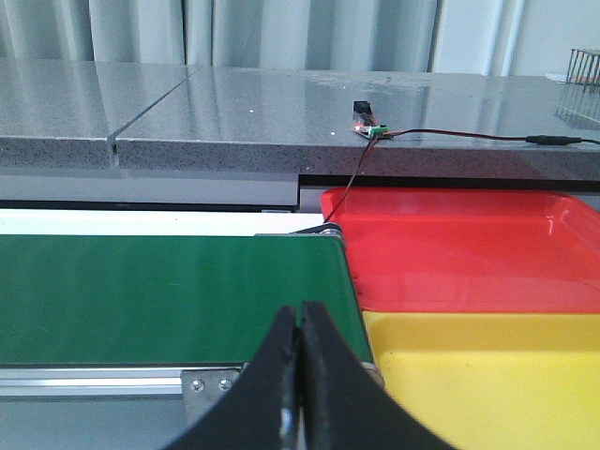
- estimated depth of point (592,195): 607 mm.
- point (17,152) vs point (489,434) closest: Point (489,434).
- proximity winner point (215,321) vs point (427,364): Point (215,321).
